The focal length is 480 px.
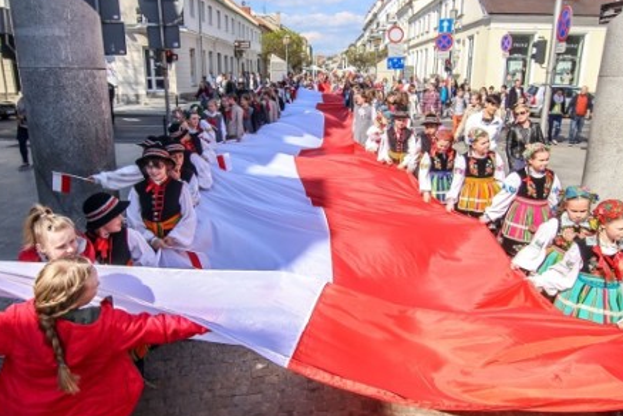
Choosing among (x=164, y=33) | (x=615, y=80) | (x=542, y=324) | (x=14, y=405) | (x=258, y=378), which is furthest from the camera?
(x=164, y=33)

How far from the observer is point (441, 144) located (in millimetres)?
5897

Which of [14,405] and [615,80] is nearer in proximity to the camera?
[14,405]

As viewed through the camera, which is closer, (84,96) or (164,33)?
(84,96)

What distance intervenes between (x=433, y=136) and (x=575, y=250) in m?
3.19

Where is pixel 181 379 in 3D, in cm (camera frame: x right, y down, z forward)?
(-100, 132, 378)

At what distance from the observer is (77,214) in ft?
15.9

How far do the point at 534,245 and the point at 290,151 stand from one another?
6.03 m

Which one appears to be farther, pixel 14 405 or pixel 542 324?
pixel 542 324

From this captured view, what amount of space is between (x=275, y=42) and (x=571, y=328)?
69221 millimetres

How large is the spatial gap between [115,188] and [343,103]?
780 inches

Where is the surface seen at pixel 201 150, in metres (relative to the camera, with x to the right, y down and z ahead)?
(-1.52, -0.80, 6.66)

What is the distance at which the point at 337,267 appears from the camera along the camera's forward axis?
4.17 meters

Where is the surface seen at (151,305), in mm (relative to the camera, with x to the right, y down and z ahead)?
(-858, 522, 2630)

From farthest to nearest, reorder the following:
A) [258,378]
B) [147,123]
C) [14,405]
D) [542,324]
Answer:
[147,123]
[258,378]
[542,324]
[14,405]

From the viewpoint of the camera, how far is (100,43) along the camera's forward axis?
4606 mm

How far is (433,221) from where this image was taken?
16.6 ft

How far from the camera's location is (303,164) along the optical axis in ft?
25.2

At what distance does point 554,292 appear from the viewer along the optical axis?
11.7ft

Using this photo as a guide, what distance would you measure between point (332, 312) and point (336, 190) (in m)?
3.63

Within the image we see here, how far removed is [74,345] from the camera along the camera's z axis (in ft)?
7.12

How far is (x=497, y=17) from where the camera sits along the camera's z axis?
2880cm

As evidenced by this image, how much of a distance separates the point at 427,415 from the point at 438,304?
796 mm
